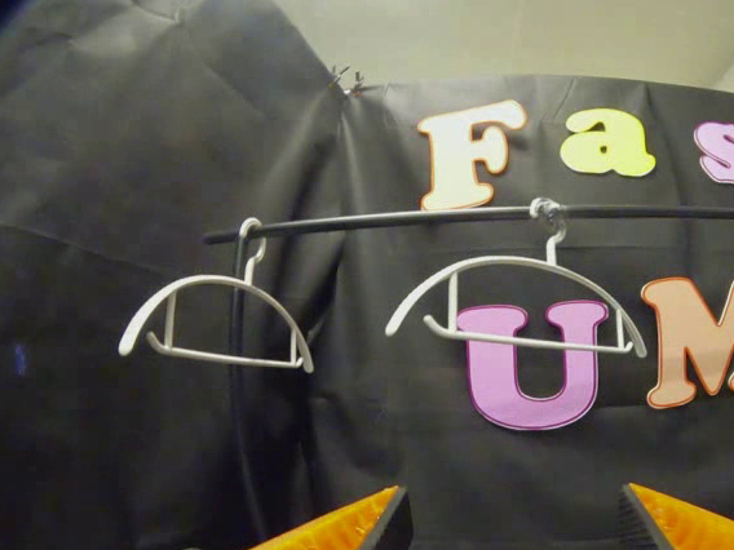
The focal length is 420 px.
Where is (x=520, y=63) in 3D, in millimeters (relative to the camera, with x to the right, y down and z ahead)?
(716, -1334, 1877)

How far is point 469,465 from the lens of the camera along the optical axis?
2.384 feet

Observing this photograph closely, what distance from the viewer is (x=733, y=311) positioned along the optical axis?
22.51 inches

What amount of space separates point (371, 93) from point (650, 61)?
5.570ft

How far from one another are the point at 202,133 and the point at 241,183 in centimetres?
13.3

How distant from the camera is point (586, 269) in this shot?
73.3cm

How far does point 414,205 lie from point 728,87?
2.170m

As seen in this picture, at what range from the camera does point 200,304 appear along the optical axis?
0.592 m

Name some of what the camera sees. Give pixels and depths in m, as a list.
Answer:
- rail (534, 212): 0.421 m

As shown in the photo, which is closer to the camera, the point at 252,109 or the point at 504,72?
the point at 252,109

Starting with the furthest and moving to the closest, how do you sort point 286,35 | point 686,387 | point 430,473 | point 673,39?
point 673,39 > point 286,35 > point 430,473 > point 686,387

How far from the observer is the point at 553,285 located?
2.483ft

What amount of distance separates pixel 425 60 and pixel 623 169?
163.4cm

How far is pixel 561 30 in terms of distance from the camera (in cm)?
158.0

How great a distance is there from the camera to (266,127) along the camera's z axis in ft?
2.589

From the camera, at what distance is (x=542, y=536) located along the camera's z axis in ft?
2.024

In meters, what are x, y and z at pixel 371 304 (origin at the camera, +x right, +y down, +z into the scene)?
(0.009, 0.071, 0.902)

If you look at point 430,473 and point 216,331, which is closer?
point 216,331
